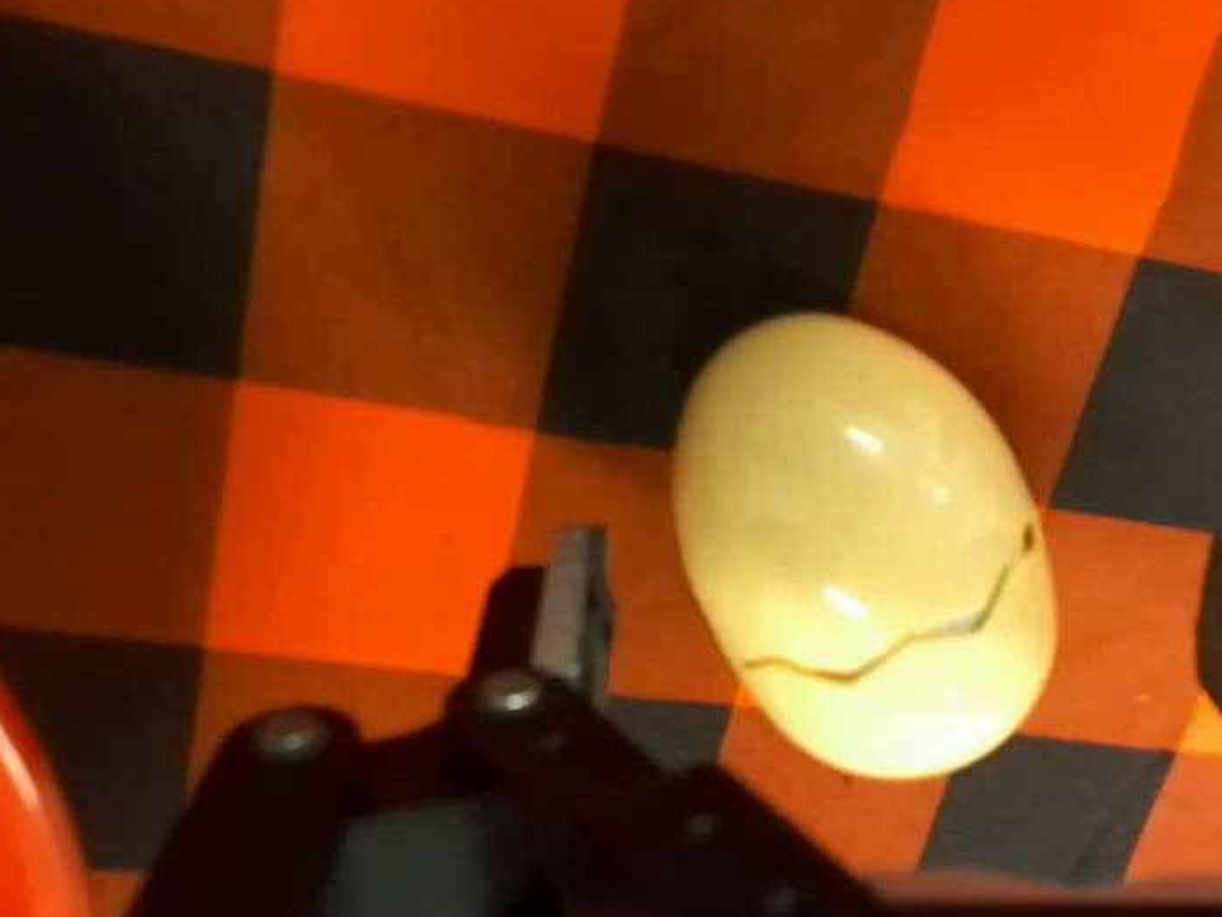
Input: I'd like the real length of the tan egg at (860, 541), please. (in centimetres) Digits only.
Output: 6.2
Input: Would the tan egg at (860, 541) make it through a 3 cm-wide passage?
Output: no
Input: distance camera the tan egg at (860, 541)
(in centimetres) Digits only.
Output: 15.3
Input: what depth is the cloth at
(in centimetres) Digits only.
Output: 15.8
